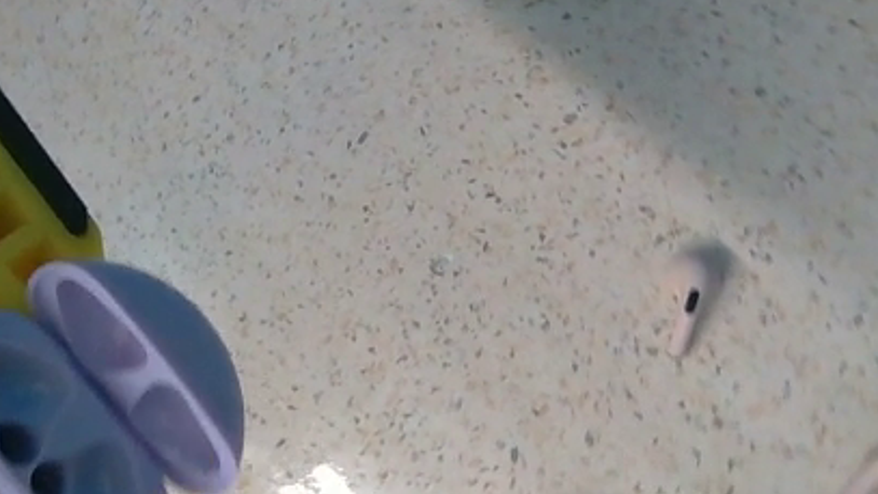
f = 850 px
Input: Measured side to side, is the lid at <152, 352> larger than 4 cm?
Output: no
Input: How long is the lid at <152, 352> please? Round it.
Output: 4 cm
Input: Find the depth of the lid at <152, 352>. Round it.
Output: 13 cm
